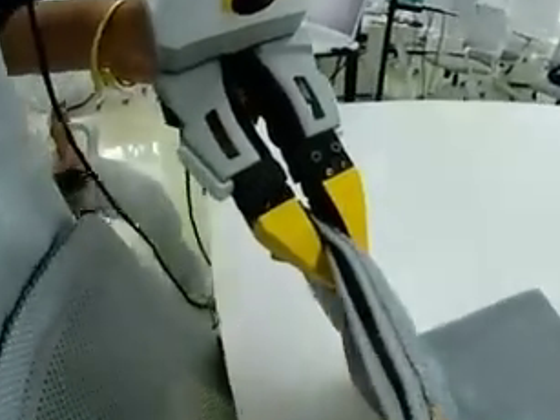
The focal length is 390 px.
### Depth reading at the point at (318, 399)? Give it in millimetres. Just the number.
284

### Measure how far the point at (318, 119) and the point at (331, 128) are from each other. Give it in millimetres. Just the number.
8

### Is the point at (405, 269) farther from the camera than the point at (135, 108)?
Nope.

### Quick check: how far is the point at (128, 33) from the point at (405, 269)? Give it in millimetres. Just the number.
348

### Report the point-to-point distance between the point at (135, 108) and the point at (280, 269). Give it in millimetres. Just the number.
3683

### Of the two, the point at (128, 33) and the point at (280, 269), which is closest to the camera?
point at (128, 33)

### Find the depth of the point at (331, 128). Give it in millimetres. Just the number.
193

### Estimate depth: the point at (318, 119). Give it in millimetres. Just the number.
193

